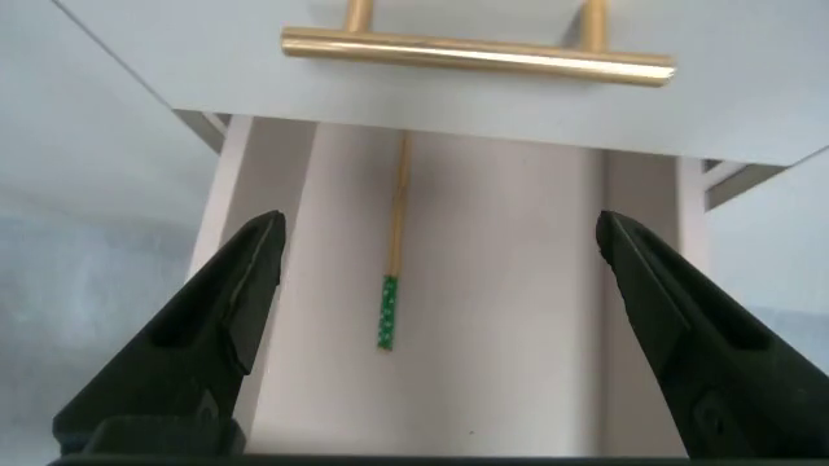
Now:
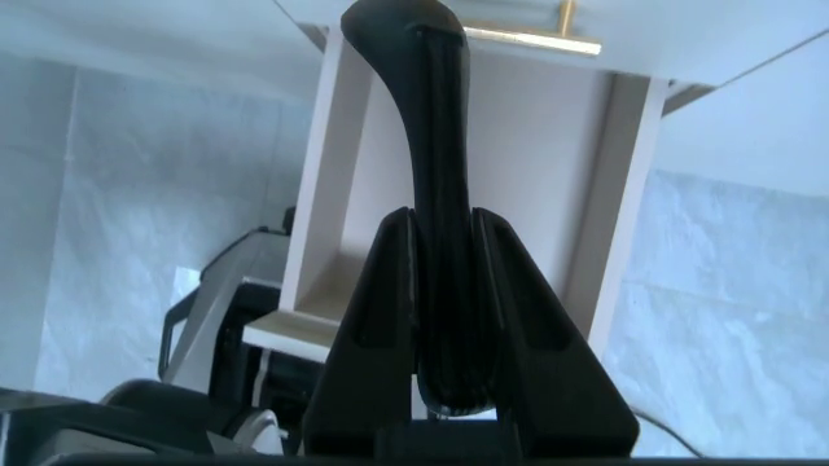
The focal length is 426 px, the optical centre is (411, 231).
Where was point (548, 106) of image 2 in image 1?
[533, 222]
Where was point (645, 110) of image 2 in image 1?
[684, 200]
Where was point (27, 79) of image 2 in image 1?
out of view
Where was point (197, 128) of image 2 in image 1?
[100, 282]
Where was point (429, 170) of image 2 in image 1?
moved
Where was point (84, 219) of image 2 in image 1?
out of view
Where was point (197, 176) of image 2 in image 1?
[89, 343]
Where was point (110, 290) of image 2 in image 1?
out of view
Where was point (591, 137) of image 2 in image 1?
[595, 257]
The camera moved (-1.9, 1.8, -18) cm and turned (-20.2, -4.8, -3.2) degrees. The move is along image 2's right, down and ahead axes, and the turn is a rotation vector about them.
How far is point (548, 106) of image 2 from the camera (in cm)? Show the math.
Same point in image 1: (533, 222)
Lens distortion: small
With the camera's turn undone = (533, 222) rotated by (20.2, 4.8, 3.2) degrees = (588, 70)
Shift in x = 588 - 548 = 40 px
Pixels from centre = 588 - 411 = 177 px
Depth = (focal length * move right - pixels from centre * move ahead) / shift = (426 * (-1.9) - 177 * (-18)) / 40 = (-809.4 - (-3186)) / 40 = 2376.6 / 40 = 59.4 cm
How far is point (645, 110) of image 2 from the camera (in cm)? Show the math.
Same point in image 1: (684, 200)
Lens distortion: small
With the camera's turn undone = (684, 200) rotated by (20.2, 4.8, 3.2) degrees = (772, 50)
Shift in x = 772 - 645 = 127 px
Pixels from centre = 772 - 411 = 361 px
Depth = (focal length * move right - pixels from centre * move ahead) / shift = (426 * (-1.9) - 361 * (-18)) / 127 = (-809.4 - (-6498)) / 127 = 5688.6 / 127 = 44.8 cm
